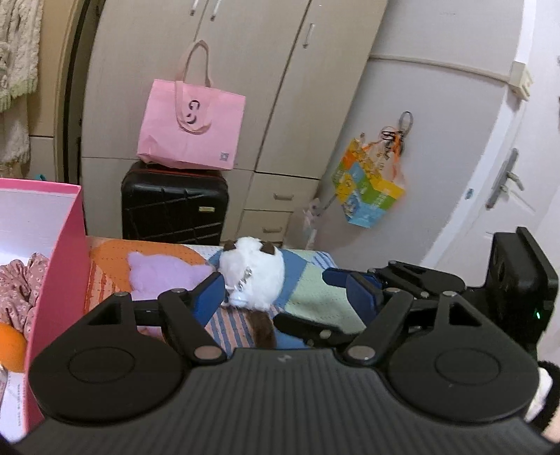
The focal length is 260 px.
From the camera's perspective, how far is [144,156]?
703 mm

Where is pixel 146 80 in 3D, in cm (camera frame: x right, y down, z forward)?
(-44.4, -44.2, 68.5)

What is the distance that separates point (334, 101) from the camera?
100.5cm

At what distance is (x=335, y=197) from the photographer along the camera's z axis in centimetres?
114.2

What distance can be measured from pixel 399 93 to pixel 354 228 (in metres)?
0.556

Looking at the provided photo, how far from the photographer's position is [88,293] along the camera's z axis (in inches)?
8.59

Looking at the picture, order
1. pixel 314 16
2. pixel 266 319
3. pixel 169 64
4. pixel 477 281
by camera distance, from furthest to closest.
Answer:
1. pixel 477 281
2. pixel 314 16
3. pixel 169 64
4. pixel 266 319

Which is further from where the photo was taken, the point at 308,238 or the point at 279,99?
the point at 308,238

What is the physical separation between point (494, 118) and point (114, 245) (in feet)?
2.846

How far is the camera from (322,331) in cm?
15.6

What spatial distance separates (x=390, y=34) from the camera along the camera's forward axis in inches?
33.68

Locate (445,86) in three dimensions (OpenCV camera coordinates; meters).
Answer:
(0.519, -0.411, 0.637)

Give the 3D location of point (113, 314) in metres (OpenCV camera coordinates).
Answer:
(-0.059, 0.034, 0.072)

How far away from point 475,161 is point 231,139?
0.730m

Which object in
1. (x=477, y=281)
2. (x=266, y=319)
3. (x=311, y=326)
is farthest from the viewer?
(x=477, y=281)

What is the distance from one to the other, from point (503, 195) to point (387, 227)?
45.1 centimetres

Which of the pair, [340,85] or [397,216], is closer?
[397,216]

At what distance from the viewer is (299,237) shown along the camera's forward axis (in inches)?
48.64

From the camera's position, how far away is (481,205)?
0.642m

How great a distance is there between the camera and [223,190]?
825 mm

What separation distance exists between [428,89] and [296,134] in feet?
1.816

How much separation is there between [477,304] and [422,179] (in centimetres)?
67.0

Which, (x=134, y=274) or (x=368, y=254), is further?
(x=368, y=254)
